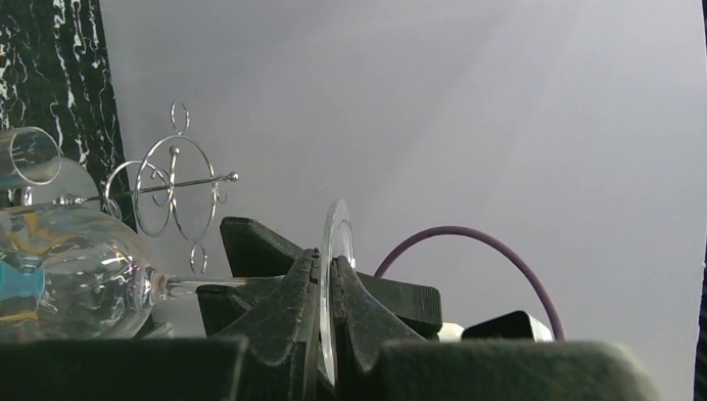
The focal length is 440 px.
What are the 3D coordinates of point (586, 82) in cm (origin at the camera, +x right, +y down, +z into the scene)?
(34.3, -17.3, 66.7)

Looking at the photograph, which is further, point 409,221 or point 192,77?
point 192,77

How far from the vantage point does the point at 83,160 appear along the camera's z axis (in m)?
0.714

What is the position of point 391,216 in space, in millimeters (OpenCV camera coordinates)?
(64, 27, 756)

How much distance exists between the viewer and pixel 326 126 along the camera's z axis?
2.514ft

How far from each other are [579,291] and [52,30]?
93.2cm

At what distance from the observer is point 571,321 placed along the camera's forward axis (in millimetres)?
715

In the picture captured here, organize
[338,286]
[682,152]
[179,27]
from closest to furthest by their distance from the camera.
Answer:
[338,286]
[682,152]
[179,27]

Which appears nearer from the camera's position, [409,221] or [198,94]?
[409,221]

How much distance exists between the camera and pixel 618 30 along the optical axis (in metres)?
0.654

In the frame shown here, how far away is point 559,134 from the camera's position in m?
0.682

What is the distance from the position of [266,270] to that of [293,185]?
60.1 cm

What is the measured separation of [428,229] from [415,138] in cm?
15.2

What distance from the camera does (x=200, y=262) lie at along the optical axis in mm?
842

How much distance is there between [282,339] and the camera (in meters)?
0.078

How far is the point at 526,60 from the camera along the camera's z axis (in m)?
0.683

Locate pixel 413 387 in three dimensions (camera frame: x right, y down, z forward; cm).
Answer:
(0.4, 1.4, 3.2)

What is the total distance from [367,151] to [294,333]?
0.683 metres

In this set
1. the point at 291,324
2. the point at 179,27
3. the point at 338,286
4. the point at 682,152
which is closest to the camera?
the point at 291,324

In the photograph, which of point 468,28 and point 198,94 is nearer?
point 468,28

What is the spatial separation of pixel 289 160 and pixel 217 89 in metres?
0.190

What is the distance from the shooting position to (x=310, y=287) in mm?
109

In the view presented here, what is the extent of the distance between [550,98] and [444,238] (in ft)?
0.874
